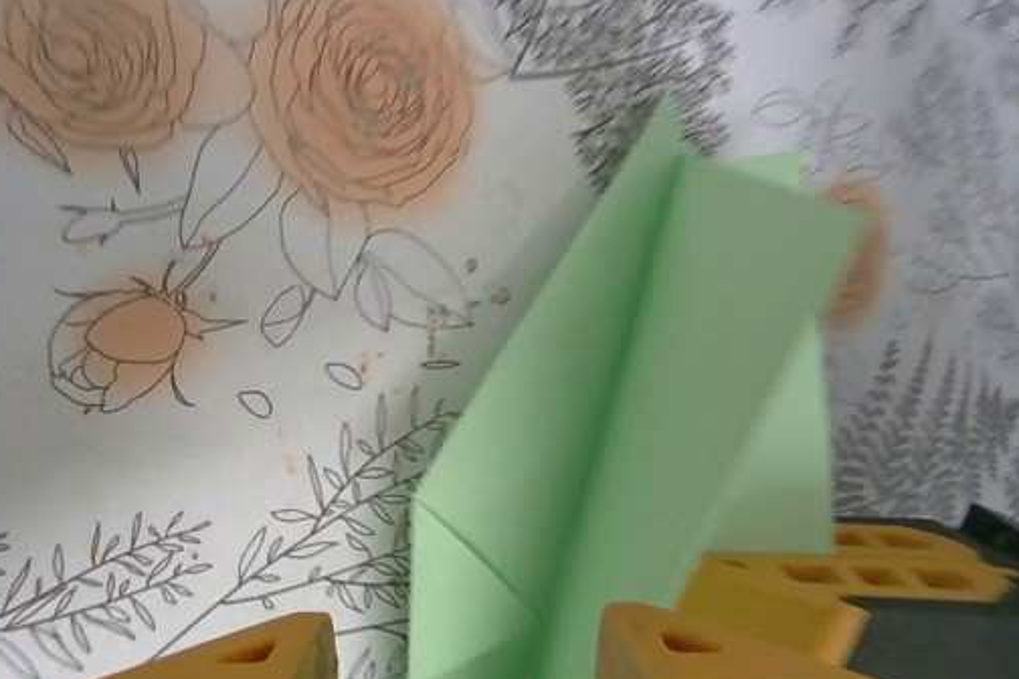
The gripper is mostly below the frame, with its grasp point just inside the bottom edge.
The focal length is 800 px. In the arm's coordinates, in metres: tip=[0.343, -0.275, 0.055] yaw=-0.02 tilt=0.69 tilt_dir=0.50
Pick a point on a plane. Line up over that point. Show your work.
Plane: at (641, 451)
Going straight down, the gripper lands at: (301, 535)
Error right in the image: about 0.058 m
Error up in the image: about 0.008 m
Image right, in the arm's axes = (cos(yaw), sin(yaw)) = (cos(-0.02), sin(-0.02)) = (1.000, -0.020)
Image up, in the arm's axes = (-sin(yaw), cos(yaw)) = (0.020, 1.000)
Move = error right * image right + error up * image up = 0.058 * (1.000, -0.020) + 0.008 * (0.020, 1.000) = (0.058, 0.007) m
New position = tip + move = (0.343, -0.275) + (0.058, 0.007) = (0.401, -0.268) m
Length of the move = sqrt(0.058^2 + 0.007^2) = 0.058 m
Lined up already (within 0.02 m)? 0.058 >= 0.02, so no
